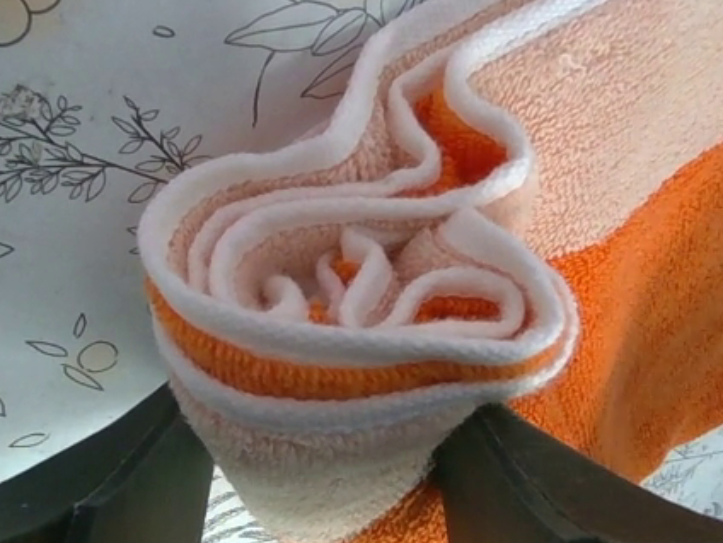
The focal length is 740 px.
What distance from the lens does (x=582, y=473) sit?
89 millimetres

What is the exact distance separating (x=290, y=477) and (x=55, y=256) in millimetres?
52

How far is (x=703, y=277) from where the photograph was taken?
19.2 cm

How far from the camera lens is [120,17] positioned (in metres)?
0.10

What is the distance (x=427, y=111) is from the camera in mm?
124

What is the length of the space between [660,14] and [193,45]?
0.278 ft

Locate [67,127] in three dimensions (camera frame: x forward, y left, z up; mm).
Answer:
(107, 43, 21)

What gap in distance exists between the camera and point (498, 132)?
0.393 ft

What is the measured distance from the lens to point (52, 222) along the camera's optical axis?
114 mm

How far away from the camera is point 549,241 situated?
148 millimetres

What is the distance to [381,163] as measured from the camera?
0.12 m

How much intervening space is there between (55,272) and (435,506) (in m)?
0.08

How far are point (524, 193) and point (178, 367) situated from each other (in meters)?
0.06

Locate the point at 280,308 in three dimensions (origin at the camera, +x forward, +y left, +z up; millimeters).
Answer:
(109, 12, -5)

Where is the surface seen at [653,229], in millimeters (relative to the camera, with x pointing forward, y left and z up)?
(168, -66, 9)

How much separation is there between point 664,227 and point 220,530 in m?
0.13

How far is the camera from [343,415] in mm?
105

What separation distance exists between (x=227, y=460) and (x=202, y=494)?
0.079ft

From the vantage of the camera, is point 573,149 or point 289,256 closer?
point 289,256

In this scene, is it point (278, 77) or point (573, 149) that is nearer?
point (278, 77)
